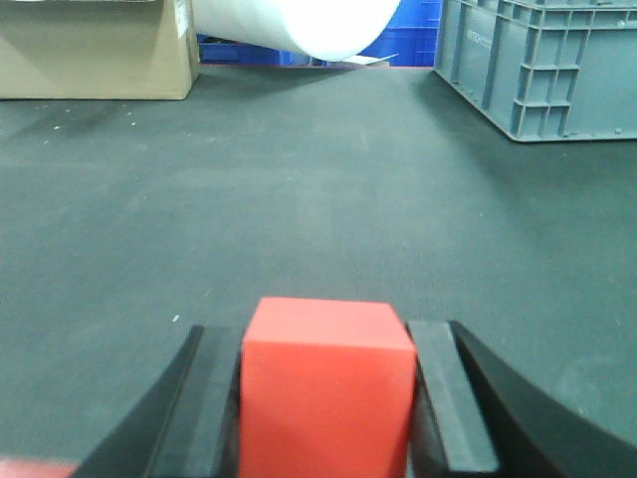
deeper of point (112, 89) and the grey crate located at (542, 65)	point (112, 89)
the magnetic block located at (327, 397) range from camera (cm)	9.2
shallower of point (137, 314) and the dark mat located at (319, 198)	point (137, 314)
